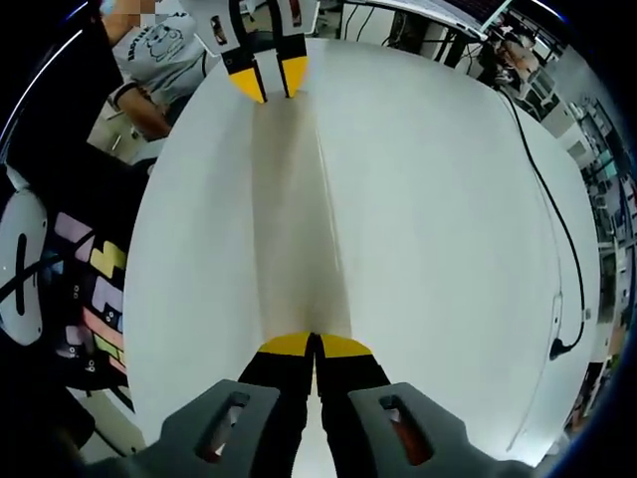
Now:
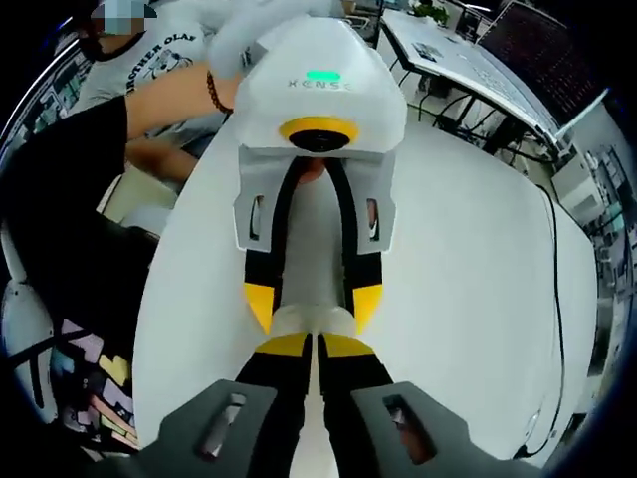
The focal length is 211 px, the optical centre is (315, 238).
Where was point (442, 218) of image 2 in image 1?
[389, 85]
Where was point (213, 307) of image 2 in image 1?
[213, 147]
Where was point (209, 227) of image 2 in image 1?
[211, 108]
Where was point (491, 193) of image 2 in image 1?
[437, 80]
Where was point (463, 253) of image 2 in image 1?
[412, 104]
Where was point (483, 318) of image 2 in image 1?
[448, 147]
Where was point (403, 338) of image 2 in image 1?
[371, 145]
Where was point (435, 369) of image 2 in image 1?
[413, 175]
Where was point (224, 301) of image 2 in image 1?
[222, 141]
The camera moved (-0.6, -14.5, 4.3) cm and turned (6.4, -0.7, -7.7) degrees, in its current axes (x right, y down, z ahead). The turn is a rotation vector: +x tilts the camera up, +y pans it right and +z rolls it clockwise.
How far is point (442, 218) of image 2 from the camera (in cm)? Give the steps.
Same point in image 1: (389, 85)
Lens distortion: too large to triangulate
Depth by eye ~ 19.4 cm
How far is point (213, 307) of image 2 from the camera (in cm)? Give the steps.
Same point in image 1: (213, 147)
Lens distortion: too large to triangulate
Depth by eye ~ 15.7 cm
